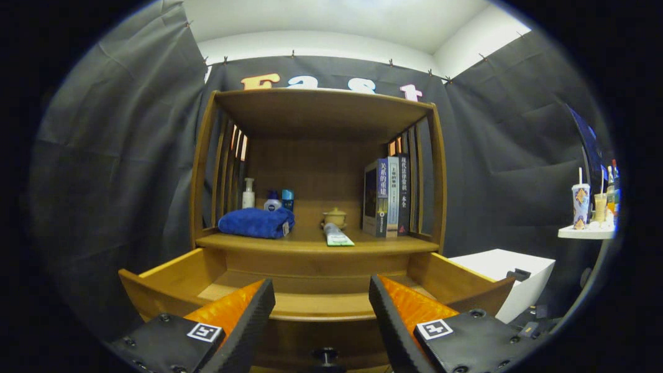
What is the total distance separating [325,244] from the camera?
44.8 cm

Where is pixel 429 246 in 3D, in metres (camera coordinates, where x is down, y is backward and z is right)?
(0.152, -0.408, 0.225)

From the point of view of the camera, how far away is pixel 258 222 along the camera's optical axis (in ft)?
1.589

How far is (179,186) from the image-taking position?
0.951m

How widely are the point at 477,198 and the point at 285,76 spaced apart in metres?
1.741

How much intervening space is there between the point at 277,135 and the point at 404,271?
2.236 ft

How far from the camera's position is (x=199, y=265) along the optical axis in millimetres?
324

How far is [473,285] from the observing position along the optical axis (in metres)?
0.233

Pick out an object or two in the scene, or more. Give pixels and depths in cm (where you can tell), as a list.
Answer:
- countertop (379,243): 46.6 cm
- small white shelf (588,232)
- folded blue towel (256,222): 48.6 cm
- small lidded yellow jar (335,217): 67.1 cm
- white box (507,265)

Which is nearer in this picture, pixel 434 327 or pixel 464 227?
pixel 434 327

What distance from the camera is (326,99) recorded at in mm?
472

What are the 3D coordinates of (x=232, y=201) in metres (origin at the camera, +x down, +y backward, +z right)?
(0.054, -0.612, -0.326)

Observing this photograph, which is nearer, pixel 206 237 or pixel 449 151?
pixel 206 237

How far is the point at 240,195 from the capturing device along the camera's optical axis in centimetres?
69.7

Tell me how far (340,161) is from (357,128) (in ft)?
0.602

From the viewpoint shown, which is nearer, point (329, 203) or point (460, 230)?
point (329, 203)

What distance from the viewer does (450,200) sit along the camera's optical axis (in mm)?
1223

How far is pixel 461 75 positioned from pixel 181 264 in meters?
2.252
